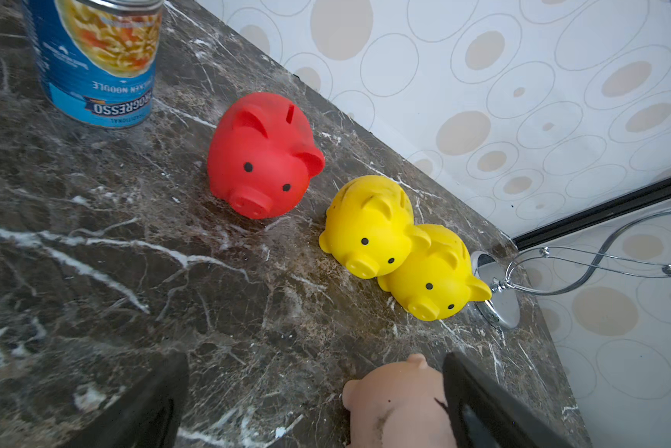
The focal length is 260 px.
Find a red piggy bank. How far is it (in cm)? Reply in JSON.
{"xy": [266, 159], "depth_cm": 21.3}
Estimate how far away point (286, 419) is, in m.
0.222
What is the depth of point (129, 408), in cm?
6.7
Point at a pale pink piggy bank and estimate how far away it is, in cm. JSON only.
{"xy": [394, 403], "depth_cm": 20.2}
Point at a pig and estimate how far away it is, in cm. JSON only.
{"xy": [371, 234], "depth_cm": 26.3}
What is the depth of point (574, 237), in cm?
69.6
